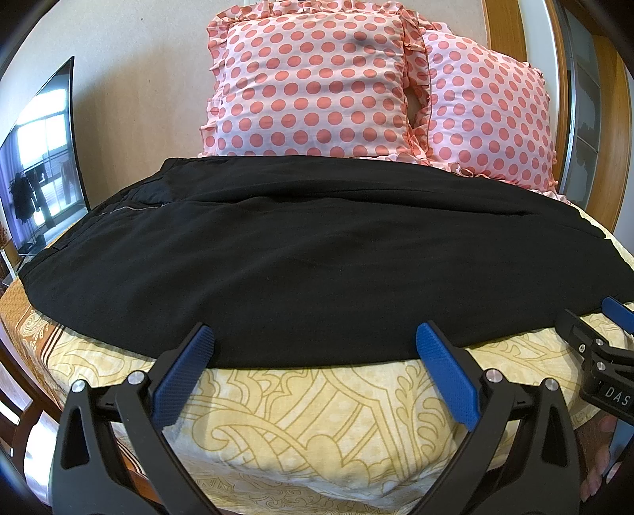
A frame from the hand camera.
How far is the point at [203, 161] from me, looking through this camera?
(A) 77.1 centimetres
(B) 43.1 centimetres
B
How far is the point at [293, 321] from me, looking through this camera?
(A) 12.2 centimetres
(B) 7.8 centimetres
A
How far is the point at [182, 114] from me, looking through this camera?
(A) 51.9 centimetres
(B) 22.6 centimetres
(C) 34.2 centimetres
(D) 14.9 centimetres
A
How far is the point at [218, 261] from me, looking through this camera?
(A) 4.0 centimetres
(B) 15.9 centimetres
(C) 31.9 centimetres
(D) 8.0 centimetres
B
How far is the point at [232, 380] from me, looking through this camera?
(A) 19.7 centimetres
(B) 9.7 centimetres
B
